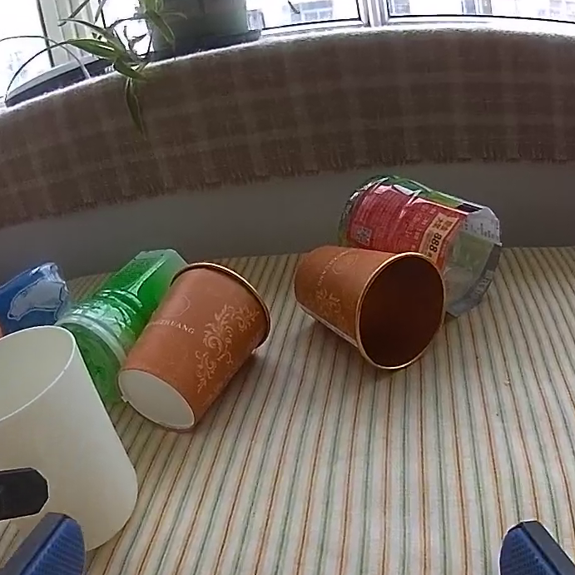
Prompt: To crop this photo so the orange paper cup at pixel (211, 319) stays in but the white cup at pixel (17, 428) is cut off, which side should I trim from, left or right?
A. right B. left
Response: B. left

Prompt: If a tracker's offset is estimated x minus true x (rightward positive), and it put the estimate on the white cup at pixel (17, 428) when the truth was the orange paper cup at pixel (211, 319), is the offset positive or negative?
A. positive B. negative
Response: B. negative

